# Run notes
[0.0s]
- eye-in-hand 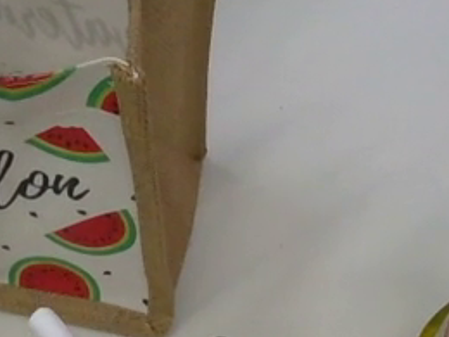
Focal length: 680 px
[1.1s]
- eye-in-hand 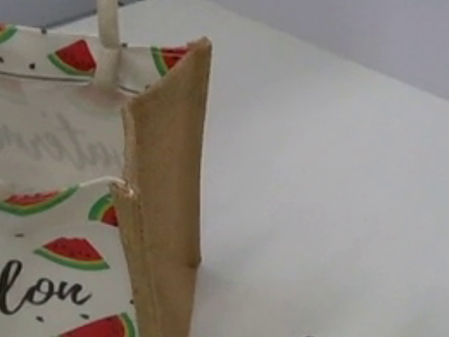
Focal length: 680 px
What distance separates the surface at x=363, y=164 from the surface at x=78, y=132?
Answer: Approximately 25.8 centimeters.
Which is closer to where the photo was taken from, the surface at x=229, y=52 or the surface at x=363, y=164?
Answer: The surface at x=363, y=164.
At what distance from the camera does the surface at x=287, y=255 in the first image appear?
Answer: Approximately 37.4 centimeters.
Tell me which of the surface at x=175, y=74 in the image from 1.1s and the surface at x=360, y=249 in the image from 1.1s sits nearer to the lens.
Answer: The surface at x=175, y=74 in the image from 1.1s.
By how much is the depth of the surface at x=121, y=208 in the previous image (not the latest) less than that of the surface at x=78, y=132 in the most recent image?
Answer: 10.6 centimeters.
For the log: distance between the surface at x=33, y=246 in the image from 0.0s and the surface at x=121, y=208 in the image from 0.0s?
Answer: Approximately 5.5 centimeters.
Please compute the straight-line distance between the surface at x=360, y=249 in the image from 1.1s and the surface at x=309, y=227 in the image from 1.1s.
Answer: Approximately 3.9 centimeters.
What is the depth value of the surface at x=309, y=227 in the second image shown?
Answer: Approximately 48.6 centimeters.
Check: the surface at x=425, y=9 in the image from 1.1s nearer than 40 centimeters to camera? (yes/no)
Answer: No.
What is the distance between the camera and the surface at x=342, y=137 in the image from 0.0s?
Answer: Approximately 45.1 centimeters.
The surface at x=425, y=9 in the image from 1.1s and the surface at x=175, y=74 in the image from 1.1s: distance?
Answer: Approximately 38.6 centimeters.
